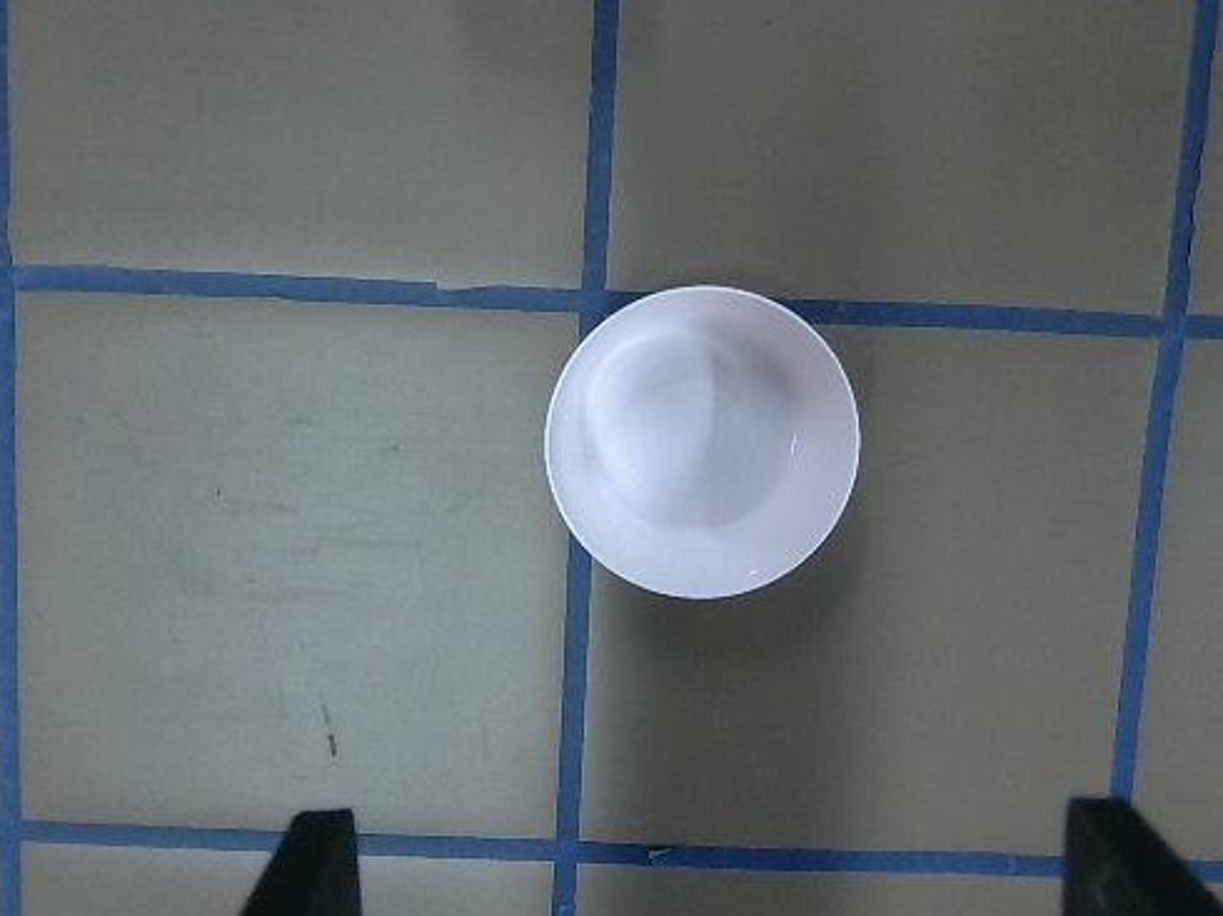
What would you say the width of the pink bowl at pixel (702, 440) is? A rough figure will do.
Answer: 12cm
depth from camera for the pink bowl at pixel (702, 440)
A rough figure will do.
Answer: 48cm
